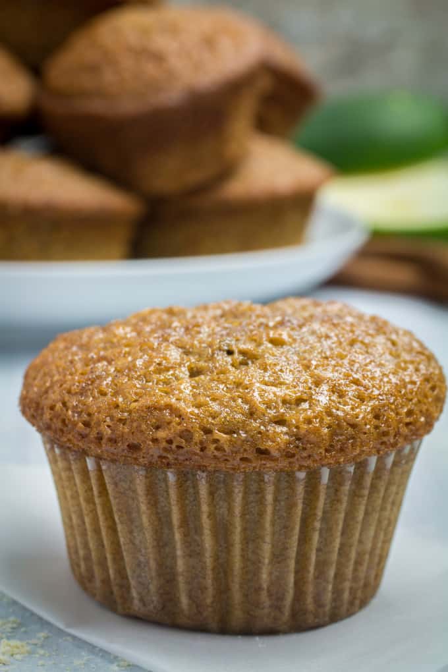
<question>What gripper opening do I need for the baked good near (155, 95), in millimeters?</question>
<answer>69</answer>
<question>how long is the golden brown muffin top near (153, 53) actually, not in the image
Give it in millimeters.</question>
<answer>67</answer>
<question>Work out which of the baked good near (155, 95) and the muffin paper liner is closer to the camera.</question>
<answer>muffin paper liner</answer>
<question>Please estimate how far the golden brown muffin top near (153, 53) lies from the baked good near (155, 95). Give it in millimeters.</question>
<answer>15</answer>
